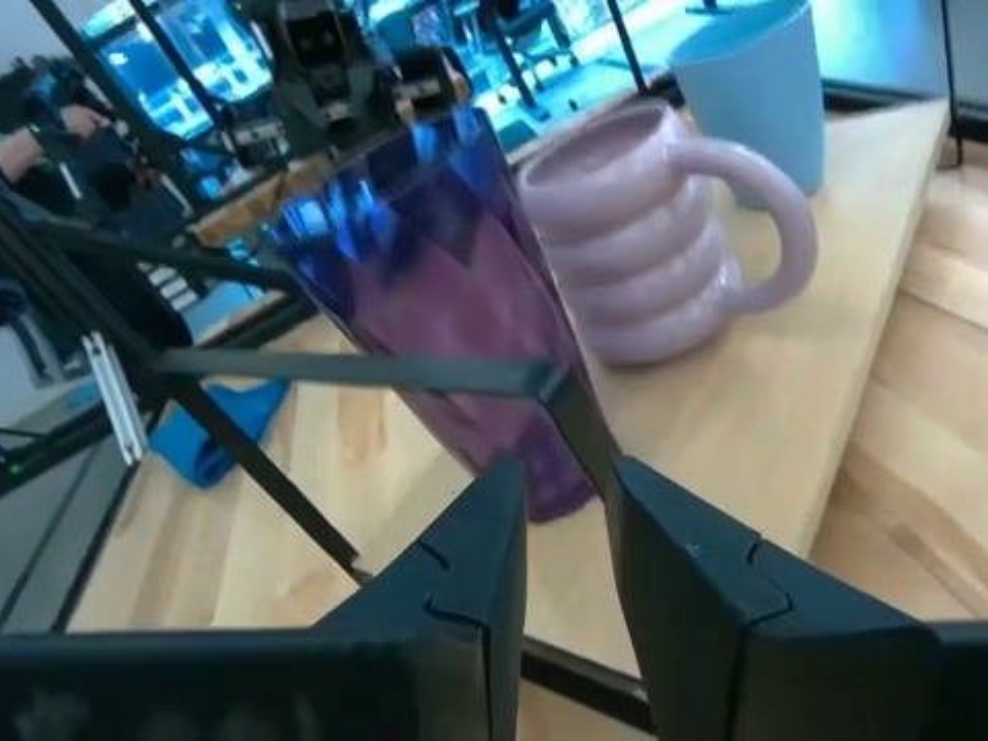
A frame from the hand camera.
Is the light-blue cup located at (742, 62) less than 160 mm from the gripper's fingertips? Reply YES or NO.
NO
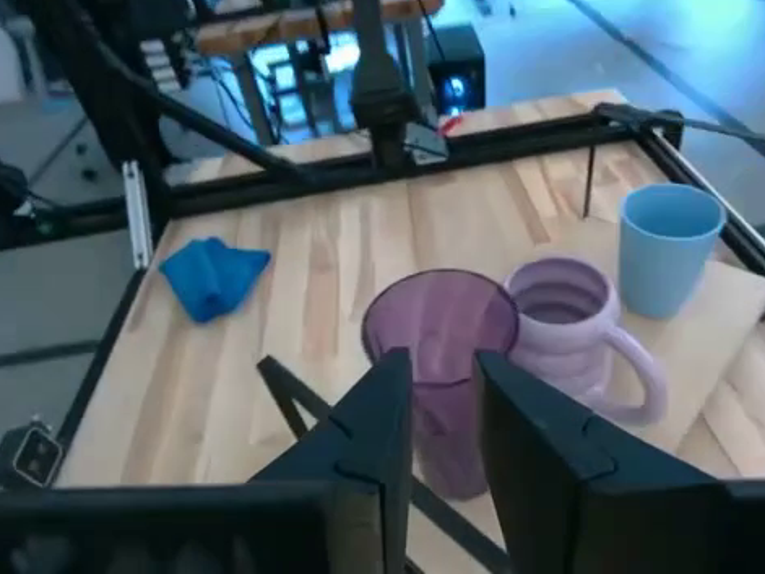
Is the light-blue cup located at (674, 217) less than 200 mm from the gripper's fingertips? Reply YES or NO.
NO
